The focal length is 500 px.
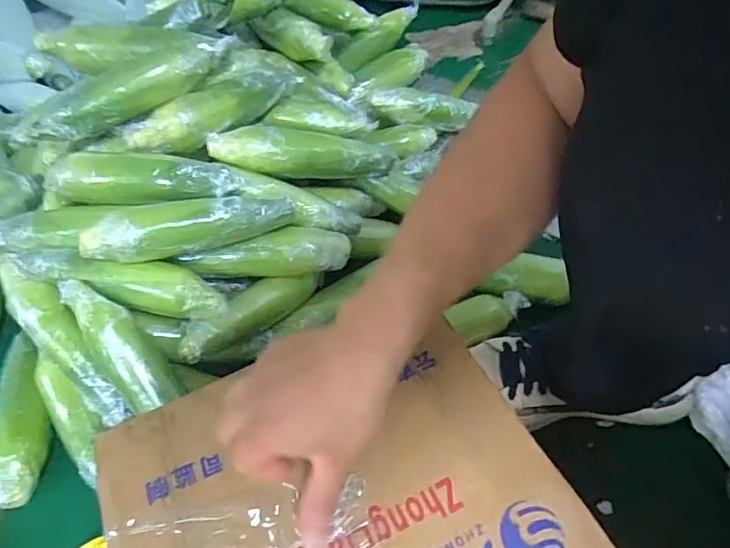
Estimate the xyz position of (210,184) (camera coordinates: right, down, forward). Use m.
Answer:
(-0.172, -0.100, 0.552)

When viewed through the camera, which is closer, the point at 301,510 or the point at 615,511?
the point at 301,510

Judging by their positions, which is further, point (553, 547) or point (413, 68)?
point (413, 68)

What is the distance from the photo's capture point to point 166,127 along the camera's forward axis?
0.566 meters

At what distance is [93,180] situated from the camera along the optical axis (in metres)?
0.545

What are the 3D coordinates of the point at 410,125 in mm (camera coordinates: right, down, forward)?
(72, -239, 809)

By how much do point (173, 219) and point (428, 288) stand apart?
33.1cm

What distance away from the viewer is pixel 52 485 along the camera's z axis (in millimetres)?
557

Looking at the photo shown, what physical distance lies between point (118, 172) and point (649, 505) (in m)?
0.665

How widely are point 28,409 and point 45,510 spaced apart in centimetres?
11.2

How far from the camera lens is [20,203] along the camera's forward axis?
647 mm

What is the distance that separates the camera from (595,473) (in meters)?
0.548

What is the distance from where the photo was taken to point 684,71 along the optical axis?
1.086ft

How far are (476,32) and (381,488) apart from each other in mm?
1004

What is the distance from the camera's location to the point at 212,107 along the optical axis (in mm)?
596

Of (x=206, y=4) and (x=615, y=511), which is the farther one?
(x=206, y=4)

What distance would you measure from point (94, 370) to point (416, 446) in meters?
0.372

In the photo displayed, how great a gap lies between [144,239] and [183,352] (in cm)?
12.5

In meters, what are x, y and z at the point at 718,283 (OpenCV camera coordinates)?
(0.275, 0.008, 0.397)

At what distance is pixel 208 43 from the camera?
0.623 meters

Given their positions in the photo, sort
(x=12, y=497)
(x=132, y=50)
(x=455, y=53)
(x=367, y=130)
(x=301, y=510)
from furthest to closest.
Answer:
(x=455, y=53)
(x=367, y=130)
(x=132, y=50)
(x=12, y=497)
(x=301, y=510)

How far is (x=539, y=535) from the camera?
32.8cm

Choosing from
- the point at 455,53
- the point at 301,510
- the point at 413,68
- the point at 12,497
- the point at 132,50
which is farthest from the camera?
the point at 455,53
